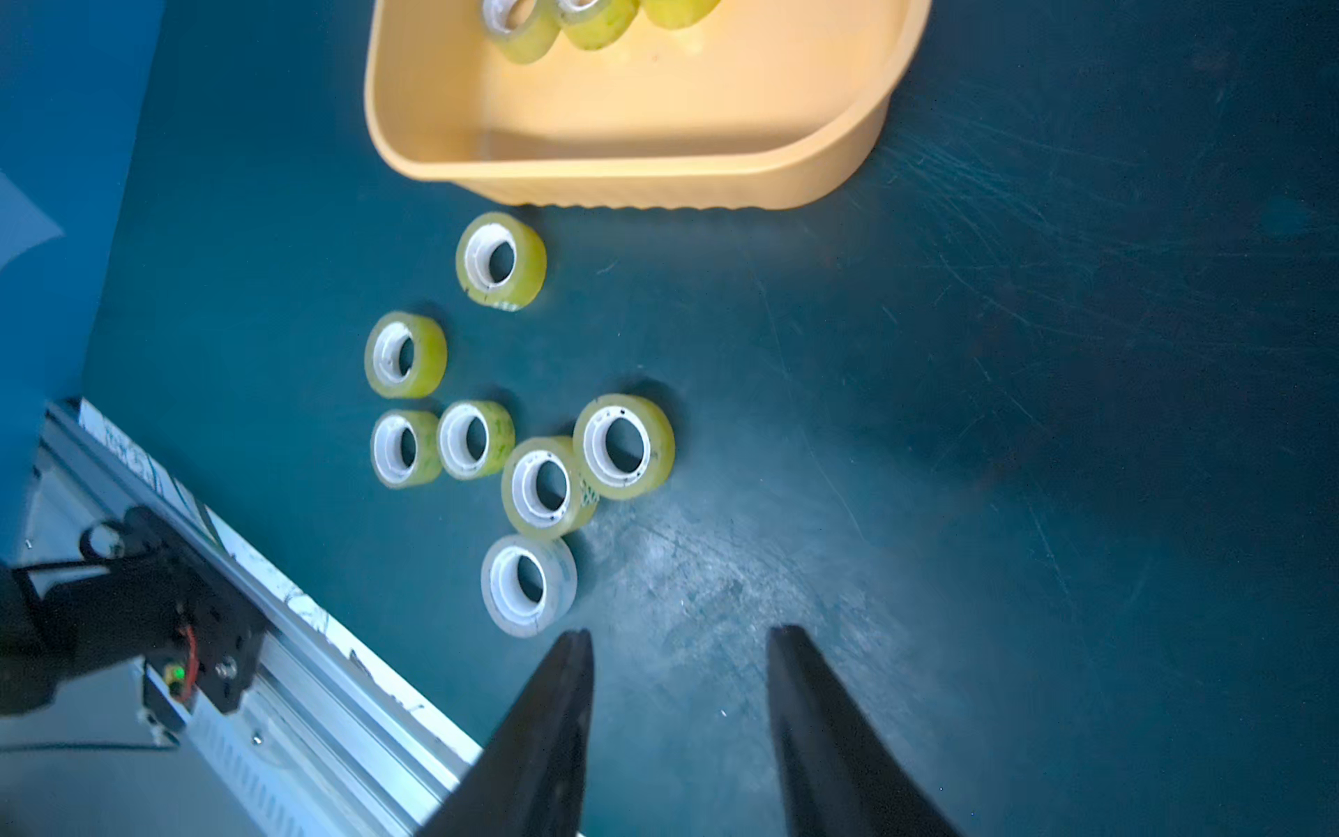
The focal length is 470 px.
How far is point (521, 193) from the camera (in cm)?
22.9
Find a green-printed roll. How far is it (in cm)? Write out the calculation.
Pixel: (541, 521)
Endpoints: (521, 443), (566, 532)
Size in the image = sqrt((566 - 521)**2 + (532 - 443)**2) = 100 px
Actual size ~ 4.8 cm
Distance = focal length * actual size / size in the image = 470 * 4.8 / 100 = 22.6 cm
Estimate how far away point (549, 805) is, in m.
0.07
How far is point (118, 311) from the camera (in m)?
0.44
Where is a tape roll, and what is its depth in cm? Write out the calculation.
Pixel: (397, 381)
Endpoints: (365, 354), (447, 354)
Size in the image = 447 - 365 = 82 px
Actual size ~ 5.1 cm
Distance = focal length * actual size / size in the image = 470 * 5.1 / 82 = 29.2 cm
